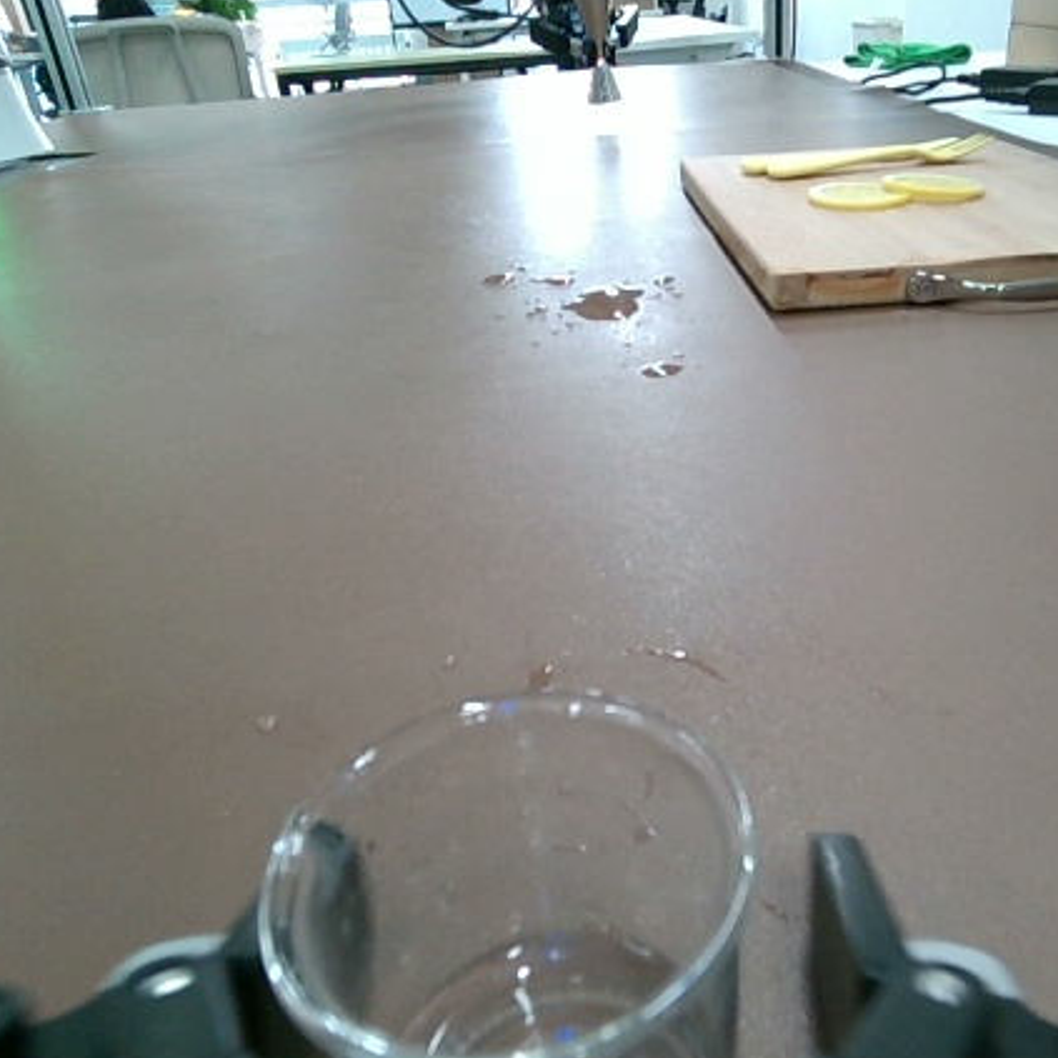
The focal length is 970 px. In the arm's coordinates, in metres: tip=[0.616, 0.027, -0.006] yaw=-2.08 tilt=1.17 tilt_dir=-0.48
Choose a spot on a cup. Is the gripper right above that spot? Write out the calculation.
Cup: at (503, 904)
Spot straight below the gripper: (587, 873)
Error right in the image ≈ -0.013 m
Error up in the image ≈ -0.005 m
Image right, in the arm's axes = (cos(yaw), sin(yaw)) = (cos(-2.08), sin(-2.08)) = (-0.487, -0.873)
Image up, in the arm's axes = (-sin(yaw), cos(yaw)) = (0.873, -0.487)
Move = error right · image right + error up · image up = -0.013 · (-0.487, -0.873) + (-0.005) · (0.873, -0.487) = (0.002, 0.014) m
Goal = tip + move = (0.616, 0.027) + (0.002, 0.014) = (0.618, 0.041) m
Distance to move = √(0.002² + 0.014²) = 0.014 m
Lined up (within 0.02 m)? 0.014 < 0.02, so yes
